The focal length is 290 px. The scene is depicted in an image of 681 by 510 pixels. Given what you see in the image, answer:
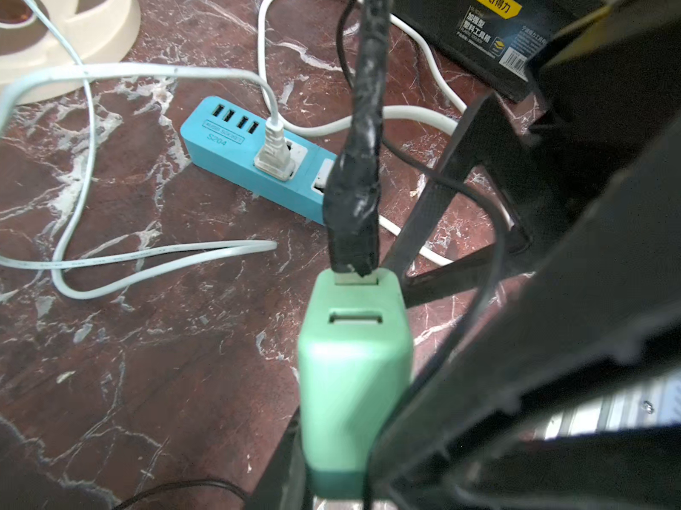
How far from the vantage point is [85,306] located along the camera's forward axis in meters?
0.208

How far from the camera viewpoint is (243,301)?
0.741 feet

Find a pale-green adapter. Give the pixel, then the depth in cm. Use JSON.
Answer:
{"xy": [353, 362], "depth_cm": 5.7}

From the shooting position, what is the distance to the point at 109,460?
7.17 inches

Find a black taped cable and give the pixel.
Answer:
(362, 132)

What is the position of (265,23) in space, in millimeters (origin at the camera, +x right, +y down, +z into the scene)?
(-85, -249, 332)

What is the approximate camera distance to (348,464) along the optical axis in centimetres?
6.3

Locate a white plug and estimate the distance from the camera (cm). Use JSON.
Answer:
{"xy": [275, 154], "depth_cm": 21.3}

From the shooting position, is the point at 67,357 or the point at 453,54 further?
the point at 453,54

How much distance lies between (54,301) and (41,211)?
2.69 inches

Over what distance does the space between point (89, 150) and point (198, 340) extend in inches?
6.96

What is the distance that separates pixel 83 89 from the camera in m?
0.264

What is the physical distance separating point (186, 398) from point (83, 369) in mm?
67

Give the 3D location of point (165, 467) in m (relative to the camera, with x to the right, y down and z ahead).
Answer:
(-0.109, 0.125, 0.185)

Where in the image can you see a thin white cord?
(145, 69)

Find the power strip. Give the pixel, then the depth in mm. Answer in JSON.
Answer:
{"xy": [219, 147], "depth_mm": 233}

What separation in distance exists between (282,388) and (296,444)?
0.147m

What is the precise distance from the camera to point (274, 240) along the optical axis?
24.7 cm

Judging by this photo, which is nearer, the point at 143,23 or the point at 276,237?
the point at 276,237

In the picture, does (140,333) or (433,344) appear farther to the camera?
(433,344)

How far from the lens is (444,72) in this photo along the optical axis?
359 mm

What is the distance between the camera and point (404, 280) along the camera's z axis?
0.120 m
